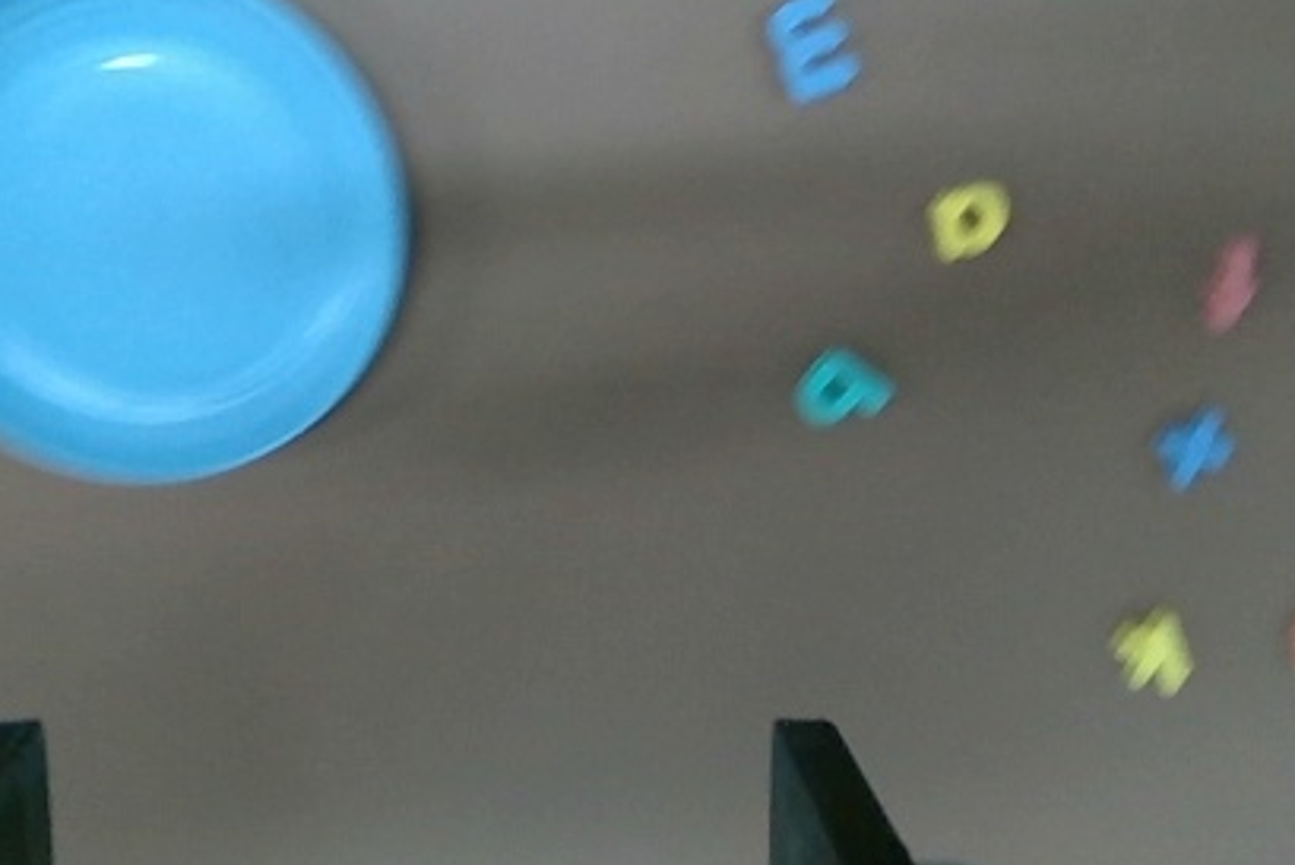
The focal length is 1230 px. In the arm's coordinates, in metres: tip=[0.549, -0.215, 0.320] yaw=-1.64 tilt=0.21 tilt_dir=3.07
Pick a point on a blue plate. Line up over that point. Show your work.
Blue plate: at (125, 175)
Going straight down, the gripper lands at: (462, 202)
Error right in the picture: about -0.127 m
Error up in the picture: about 0.015 m
Picture right, in the arm's axes = (cos(yaw), sin(yaw)) = (cos(-1.64), sin(-1.64)) = (-0.069, -0.998)
Picture up, in the arm's axes = (-sin(yaw), cos(yaw)) = (0.998, -0.069)
Move = error right * picture right + error up * picture up = -0.127 * (-0.069, -0.998) + 0.015 * (0.998, -0.069) = (0.024, 0.126) m
Goal = tip + move = (0.549, -0.215) + (0.024, 0.126) = (0.573, -0.089) m
Distance to move = sqrt(0.024^2 + 0.126^2) = 0.128 m
Lined up before the move (within 0.02 m)? 0.128 >= 0.02, so no
